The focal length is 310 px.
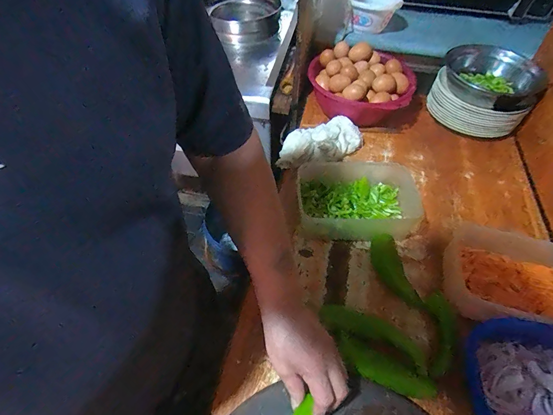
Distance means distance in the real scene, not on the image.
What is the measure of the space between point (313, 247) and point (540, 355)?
1.182 ft

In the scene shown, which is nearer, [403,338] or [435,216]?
[403,338]

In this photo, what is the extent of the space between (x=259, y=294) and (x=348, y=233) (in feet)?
0.800

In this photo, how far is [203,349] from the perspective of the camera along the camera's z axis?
50.8 cm

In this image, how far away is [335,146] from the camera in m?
0.698

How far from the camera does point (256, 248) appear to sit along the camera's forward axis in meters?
0.390

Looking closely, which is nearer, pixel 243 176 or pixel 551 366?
pixel 243 176

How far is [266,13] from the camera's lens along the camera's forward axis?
4.129 feet

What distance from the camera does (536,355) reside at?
0.439 meters

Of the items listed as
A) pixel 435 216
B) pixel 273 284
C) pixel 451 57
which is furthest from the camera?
pixel 451 57

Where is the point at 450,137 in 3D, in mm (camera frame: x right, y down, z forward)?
(449, -180, 799)

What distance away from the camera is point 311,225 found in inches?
22.96

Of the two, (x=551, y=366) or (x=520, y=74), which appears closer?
(x=551, y=366)

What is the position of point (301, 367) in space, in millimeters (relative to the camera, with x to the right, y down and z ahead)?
(29, 183, 354)

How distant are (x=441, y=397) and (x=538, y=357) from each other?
150mm

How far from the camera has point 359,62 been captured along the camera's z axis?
0.773 metres

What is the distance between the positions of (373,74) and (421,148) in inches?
8.59

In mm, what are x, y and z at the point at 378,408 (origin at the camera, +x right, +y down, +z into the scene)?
(131, 258, 398)

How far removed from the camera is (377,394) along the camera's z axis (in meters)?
0.408

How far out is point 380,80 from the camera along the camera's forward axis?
76.8 cm

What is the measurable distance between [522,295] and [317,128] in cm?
51.5

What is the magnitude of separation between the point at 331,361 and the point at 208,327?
0.235 m

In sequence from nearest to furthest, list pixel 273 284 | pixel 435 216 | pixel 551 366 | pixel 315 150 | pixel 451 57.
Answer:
pixel 273 284 < pixel 551 366 < pixel 435 216 < pixel 315 150 < pixel 451 57
